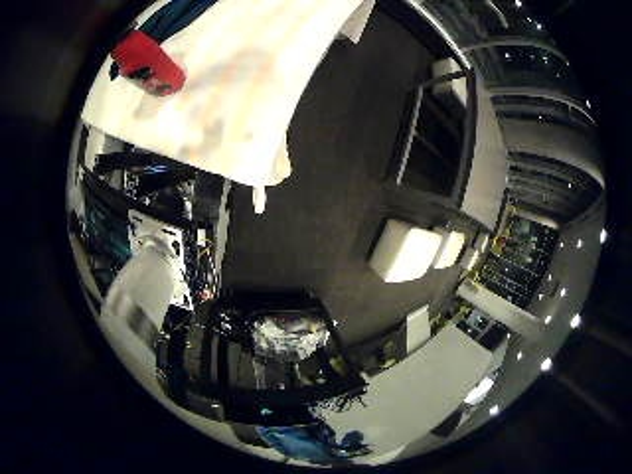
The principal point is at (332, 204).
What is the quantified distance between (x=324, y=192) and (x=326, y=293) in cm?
96.6

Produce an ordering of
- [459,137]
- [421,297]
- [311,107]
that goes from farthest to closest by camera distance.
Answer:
[421,297]
[459,137]
[311,107]

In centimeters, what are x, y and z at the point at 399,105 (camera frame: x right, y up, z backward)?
(56.9, 83.2, -117.6)

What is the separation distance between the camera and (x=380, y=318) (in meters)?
1.80

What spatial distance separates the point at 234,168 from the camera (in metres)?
0.23

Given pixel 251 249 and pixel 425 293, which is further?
pixel 425 293

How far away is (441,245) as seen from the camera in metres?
1.44

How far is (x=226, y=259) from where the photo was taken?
82.8 cm

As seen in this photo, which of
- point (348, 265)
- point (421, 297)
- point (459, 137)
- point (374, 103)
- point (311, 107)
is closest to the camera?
point (311, 107)

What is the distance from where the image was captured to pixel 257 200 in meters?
0.38

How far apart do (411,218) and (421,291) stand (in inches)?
68.41

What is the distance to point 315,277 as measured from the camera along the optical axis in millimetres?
1157

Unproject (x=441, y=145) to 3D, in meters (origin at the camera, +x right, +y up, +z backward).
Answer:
(1.165, 0.575, -1.416)

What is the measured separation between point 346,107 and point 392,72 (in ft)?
2.22

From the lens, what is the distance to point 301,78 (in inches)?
9.20

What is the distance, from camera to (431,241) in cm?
119.4

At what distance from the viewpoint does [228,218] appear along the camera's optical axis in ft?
2.45

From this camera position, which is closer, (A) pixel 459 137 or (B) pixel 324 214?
(B) pixel 324 214

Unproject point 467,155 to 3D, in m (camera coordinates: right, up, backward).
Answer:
(0.686, 0.219, -0.614)

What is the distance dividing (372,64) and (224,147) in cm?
138.1

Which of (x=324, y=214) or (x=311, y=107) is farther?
(x=324, y=214)

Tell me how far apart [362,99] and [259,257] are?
139.9 centimetres

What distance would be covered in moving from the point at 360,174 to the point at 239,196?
859 millimetres
